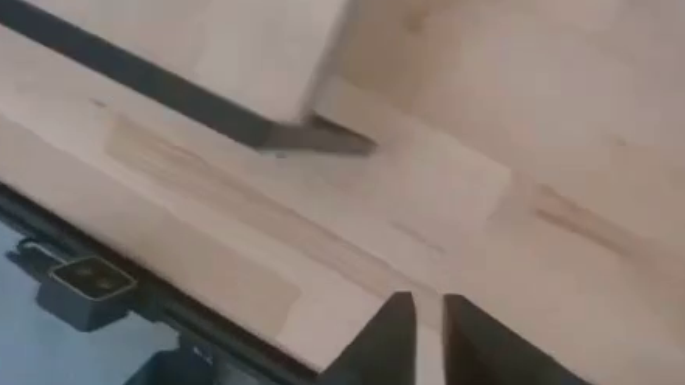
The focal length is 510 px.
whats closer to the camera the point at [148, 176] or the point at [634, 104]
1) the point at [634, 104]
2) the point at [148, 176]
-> 1
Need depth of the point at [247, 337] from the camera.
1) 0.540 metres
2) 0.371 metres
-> 2
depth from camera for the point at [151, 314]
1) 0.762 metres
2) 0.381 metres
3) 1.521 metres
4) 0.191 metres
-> 2
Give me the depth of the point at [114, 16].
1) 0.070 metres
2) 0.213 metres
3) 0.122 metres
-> 2
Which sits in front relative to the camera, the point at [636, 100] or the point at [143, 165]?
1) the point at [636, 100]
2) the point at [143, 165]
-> 1
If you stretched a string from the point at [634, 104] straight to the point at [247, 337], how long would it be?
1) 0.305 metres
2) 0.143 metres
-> 1
